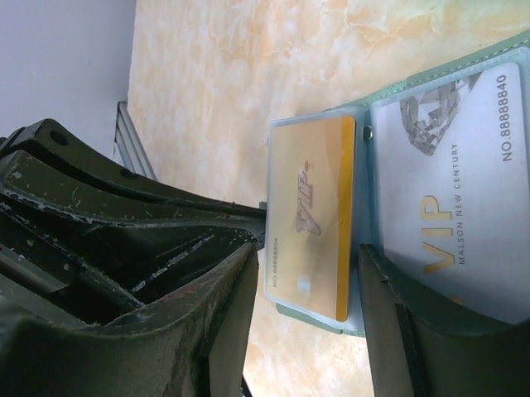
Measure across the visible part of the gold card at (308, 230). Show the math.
Actual size: about 8.5 cm
Endpoints: (305, 309), (313, 120)
Size in the image = sqrt((313 - 305)^2 + (309 - 120)^2) = 189 px
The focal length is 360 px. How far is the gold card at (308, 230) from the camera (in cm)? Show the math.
Depth = focal length * actual size / size in the image = 360 * 8.5 / 189 = 16.2 cm
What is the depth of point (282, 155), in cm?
17.6
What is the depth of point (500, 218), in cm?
10.3
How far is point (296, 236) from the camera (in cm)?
16.7
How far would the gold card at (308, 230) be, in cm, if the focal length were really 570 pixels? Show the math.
Depth = focal length * actual size / size in the image = 570 * 8.5 / 189 = 25.6 cm
